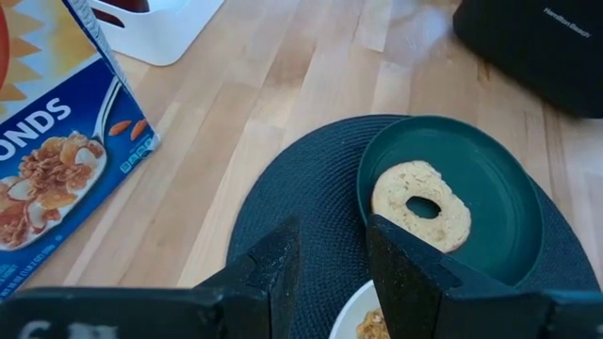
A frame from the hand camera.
Question: is the bagel left of my fingertips? Write 1 for yes and 0 for no.
Answer: 0

Question: The gripper should line up with the teal plate seen at (486, 178); which way should it move sideways?
Answer: right

Question: Moving left or right — which one takes the gripper toward the white bowl seen at (363, 302)?
Answer: right

Question: If the white bowl seen at (363, 302) is your reference, is the bagel up or down in this image?
Answer: up

